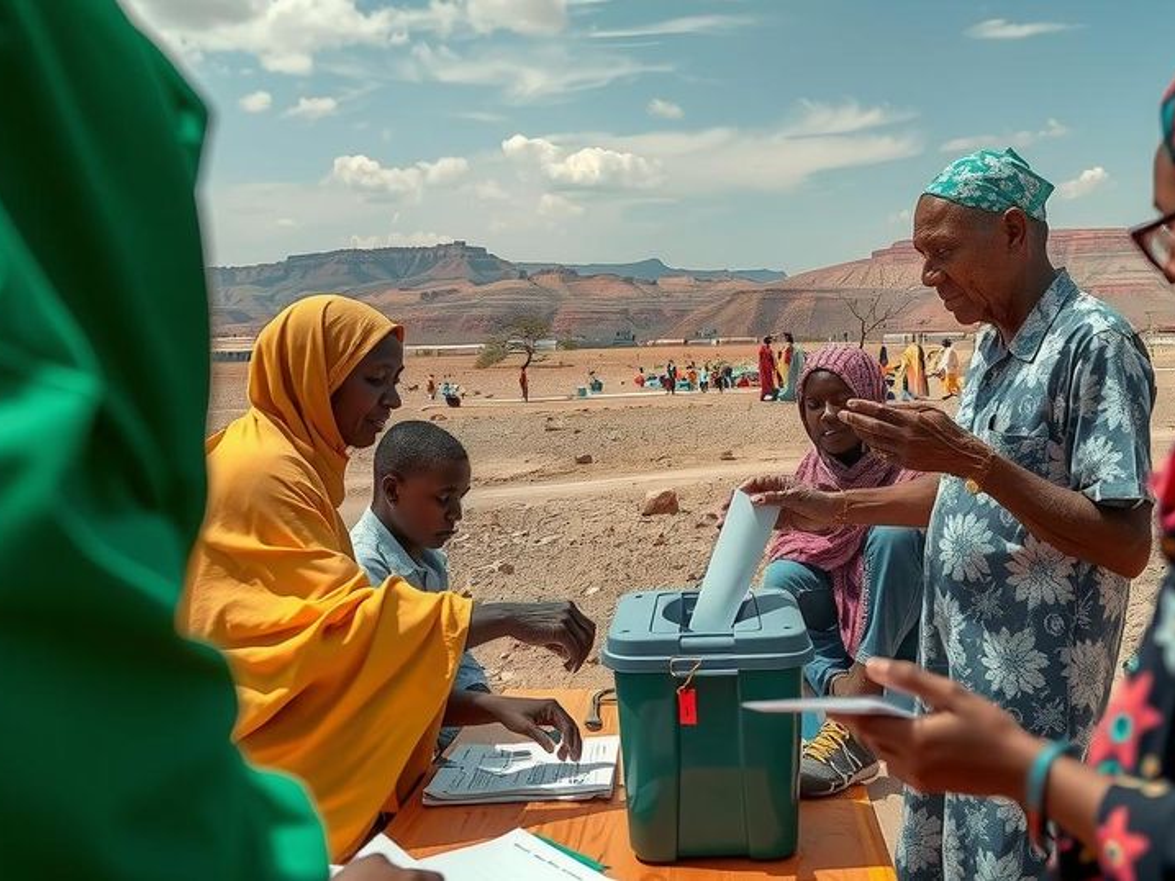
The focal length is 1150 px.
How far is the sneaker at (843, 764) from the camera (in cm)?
323.8
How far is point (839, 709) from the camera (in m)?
1.41
